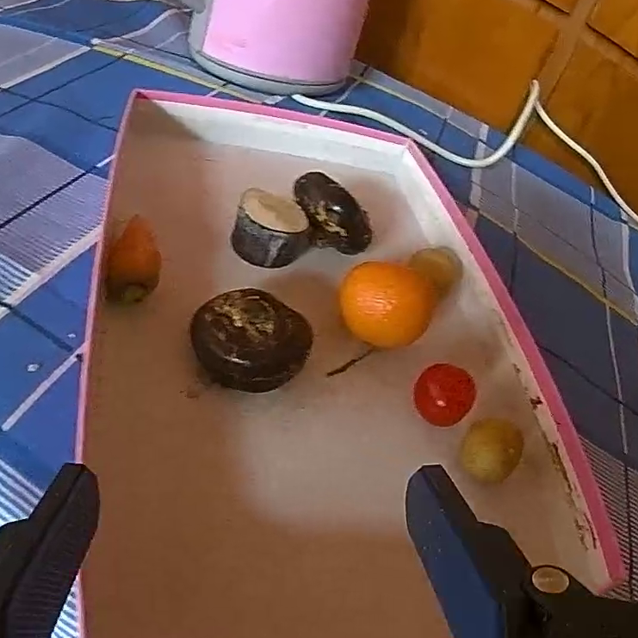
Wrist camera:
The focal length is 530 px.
Imagine wiping the image blank with a sideways stroke beginning at the left border. Does the small orange-red fruit at (135, 261) vanish ahead of the centre point? Yes.
Suppose the small orange-red fruit at (135, 261) was accidentally set down in the dark round fruit at (251, 338)'s spot. To return it, should it go left or right in this view? Left.
In a list sorted by decreasing x-coordinate, would an object exactly at the image centre come before or after the shallow pink-rimmed tray at (559, 421)? After.
Does the left half of the photo contain more or less of the red fruit at (445, 394) than the right half? Less.
If this photo were mirrored left to right, would the small yellowish fruit at (492, 450) end up on the right half? No.
